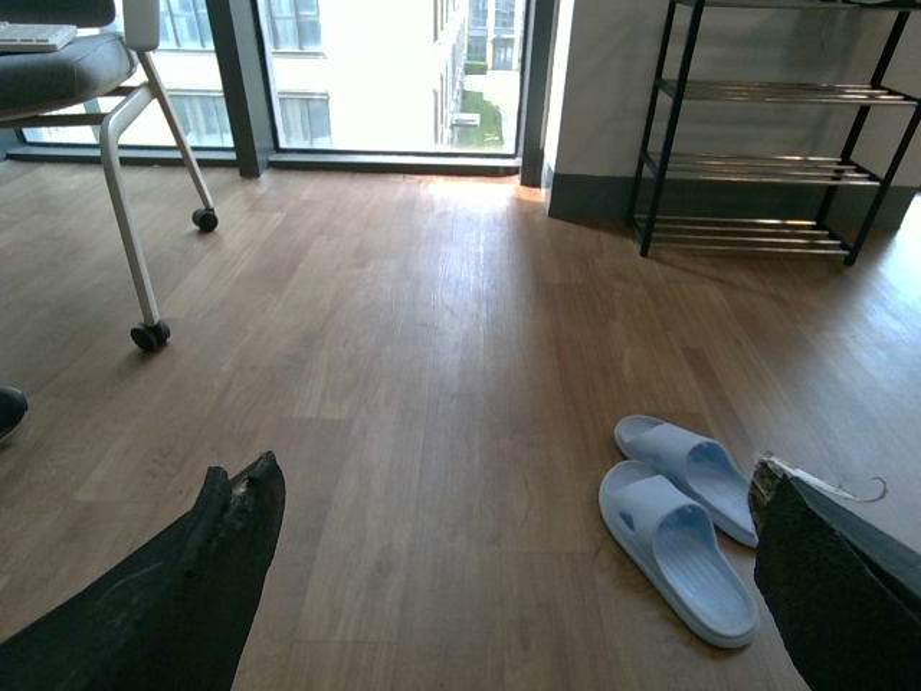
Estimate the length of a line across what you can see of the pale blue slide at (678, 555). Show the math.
Actual size ≈ 9.7 cm
Opposite edges: (650, 579), (713, 528)
Size in pixels = √((713 - 650)² + (579 - 528)²) = 81 px
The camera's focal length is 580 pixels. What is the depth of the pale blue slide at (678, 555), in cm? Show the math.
Depth = focal length × actual size / size in pixels = 580 × 9.7 / 81 = 69.5 cm
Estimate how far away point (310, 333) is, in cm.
107.5
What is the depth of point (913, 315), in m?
1.179
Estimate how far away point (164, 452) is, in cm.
81.5
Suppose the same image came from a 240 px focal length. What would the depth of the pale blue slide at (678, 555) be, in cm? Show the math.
Depth = focal length × actual size / size in pixels = 240 × 9.7 / 81 = 28.7 cm
